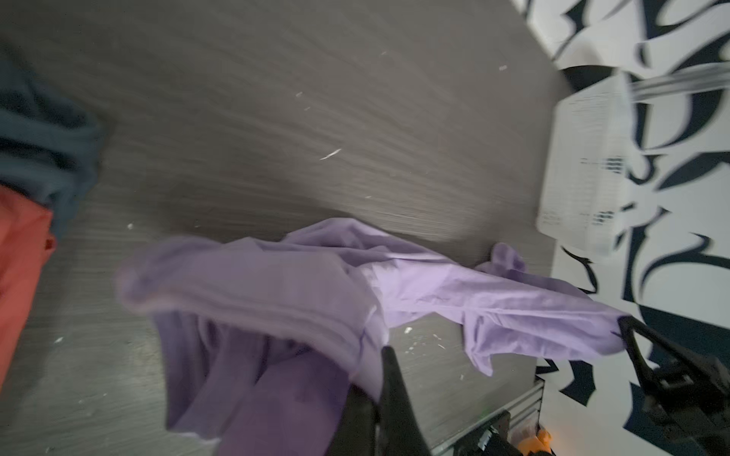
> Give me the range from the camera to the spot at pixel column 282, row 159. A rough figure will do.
23 cm
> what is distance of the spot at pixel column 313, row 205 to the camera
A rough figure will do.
25 cm
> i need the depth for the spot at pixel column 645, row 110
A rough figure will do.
62 cm
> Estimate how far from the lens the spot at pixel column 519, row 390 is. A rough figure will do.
61 cm
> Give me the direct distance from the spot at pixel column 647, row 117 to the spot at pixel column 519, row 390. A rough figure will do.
69 cm
